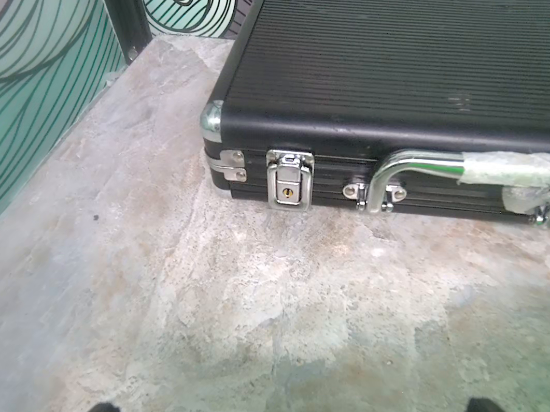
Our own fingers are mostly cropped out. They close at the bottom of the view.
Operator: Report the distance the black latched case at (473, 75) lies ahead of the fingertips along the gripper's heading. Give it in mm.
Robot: 166 mm
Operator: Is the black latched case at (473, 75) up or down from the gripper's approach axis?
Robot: up
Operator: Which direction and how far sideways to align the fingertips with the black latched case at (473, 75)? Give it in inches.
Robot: 4.4 in right
